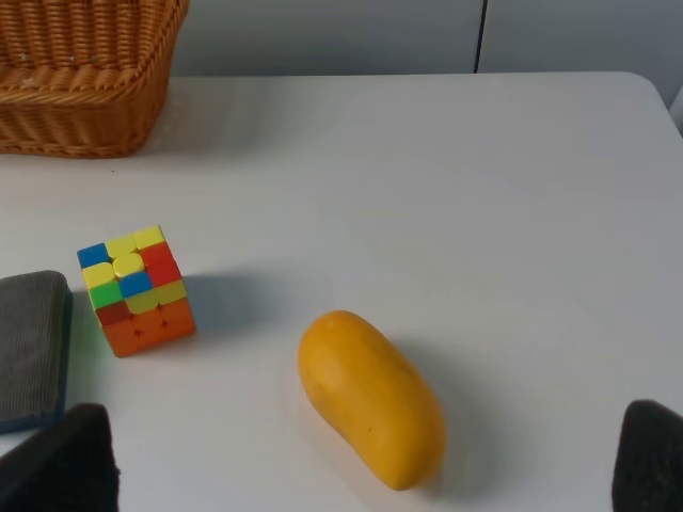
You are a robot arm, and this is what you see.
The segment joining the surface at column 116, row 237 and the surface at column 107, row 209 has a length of 3.2 cm.
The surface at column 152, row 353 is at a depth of 43.7 cm.
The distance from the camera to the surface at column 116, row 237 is 51.1 cm.
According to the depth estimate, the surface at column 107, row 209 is 52.9 cm from the camera.
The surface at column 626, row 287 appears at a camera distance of 48.2 cm.
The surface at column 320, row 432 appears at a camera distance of 40.2 cm.
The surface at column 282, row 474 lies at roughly 38.5 cm from the camera.
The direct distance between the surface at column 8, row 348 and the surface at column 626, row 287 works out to 42.3 cm.
